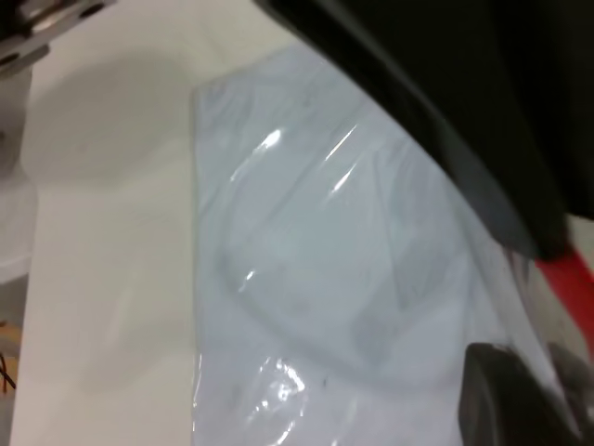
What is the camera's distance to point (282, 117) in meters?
0.343

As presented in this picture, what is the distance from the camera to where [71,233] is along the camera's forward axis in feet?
1.250

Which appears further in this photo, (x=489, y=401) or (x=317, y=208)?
(x=317, y=208)

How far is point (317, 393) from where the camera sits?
25.2 centimetres

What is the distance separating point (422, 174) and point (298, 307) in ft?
0.298

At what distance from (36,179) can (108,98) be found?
0.270ft

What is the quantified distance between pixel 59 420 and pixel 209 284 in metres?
0.110

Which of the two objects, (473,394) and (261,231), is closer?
(473,394)

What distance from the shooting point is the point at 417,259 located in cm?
26.3

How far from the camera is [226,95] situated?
37.6 cm

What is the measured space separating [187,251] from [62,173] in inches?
5.96

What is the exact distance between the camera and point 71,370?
32.5 centimetres

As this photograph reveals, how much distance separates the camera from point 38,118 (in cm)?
46.9

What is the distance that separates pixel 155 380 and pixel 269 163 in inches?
5.33

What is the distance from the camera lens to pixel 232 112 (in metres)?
0.365

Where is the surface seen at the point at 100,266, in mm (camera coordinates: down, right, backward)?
(24, -119, -354)

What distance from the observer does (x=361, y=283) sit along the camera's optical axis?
269 mm

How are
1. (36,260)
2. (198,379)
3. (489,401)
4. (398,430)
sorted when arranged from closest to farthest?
(489,401) → (398,430) → (198,379) → (36,260)

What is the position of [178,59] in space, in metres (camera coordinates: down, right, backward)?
(-0.125, -0.084, -0.421)

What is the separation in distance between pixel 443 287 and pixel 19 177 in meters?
0.343

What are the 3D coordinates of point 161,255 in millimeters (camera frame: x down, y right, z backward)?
(17, -77, -335)

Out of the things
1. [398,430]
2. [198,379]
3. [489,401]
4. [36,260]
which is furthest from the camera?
[36,260]

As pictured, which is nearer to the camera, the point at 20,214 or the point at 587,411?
the point at 587,411
